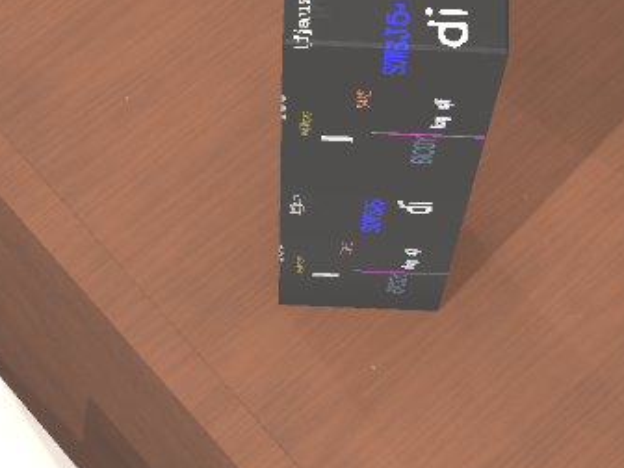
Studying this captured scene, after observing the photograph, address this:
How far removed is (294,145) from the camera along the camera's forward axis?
0.468m

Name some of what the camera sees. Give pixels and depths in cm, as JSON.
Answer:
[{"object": "box", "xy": [385, 90], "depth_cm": 43.4}]

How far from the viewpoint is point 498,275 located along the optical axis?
0.598 meters

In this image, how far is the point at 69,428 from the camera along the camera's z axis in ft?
3.182

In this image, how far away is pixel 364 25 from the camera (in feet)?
1.358

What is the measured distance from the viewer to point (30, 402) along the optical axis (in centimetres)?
106.4
